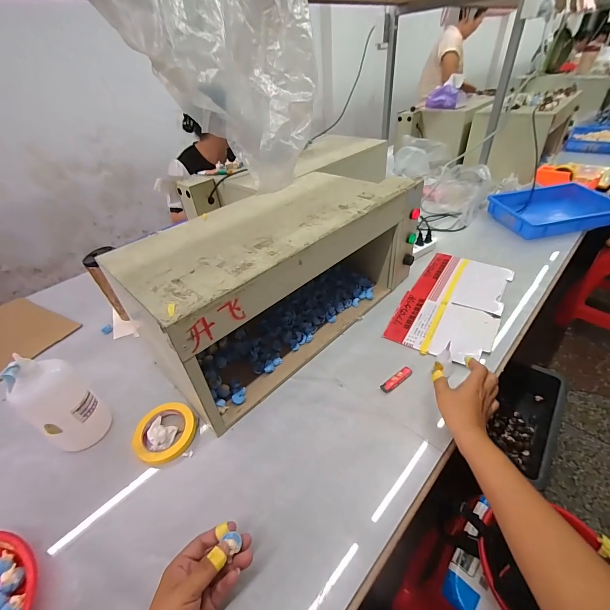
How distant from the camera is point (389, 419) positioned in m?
0.571

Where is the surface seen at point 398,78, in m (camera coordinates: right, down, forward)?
(0.698, -1.695, 2.316)

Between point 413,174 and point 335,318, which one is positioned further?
point 413,174

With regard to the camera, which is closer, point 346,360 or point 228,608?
point 228,608

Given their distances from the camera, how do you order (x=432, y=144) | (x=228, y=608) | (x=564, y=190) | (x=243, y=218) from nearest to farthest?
(x=228, y=608) < (x=243, y=218) < (x=564, y=190) < (x=432, y=144)

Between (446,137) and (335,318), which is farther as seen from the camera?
(446,137)

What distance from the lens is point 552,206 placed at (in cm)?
108.8

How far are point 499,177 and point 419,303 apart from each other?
901 millimetres

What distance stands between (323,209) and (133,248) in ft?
1.247

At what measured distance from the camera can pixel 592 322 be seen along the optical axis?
155.8cm

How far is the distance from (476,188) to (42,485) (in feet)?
4.598

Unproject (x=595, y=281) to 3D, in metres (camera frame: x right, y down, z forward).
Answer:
(1.421, -0.117, 1.514)

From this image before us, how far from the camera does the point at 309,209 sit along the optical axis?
0.656 metres

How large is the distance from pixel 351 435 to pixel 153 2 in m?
0.634

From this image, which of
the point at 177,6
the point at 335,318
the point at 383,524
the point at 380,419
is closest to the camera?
the point at 177,6

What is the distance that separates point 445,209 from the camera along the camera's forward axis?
1161 millimetres

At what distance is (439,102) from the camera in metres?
1.374

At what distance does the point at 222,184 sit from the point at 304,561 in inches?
33.43

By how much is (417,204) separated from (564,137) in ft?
4.621

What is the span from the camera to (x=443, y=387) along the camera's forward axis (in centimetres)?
53.7

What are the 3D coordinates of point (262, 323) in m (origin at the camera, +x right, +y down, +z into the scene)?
(-0.105, 0.045, 0.769)

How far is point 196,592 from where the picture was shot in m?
0.351

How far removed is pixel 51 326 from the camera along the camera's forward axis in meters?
1.107
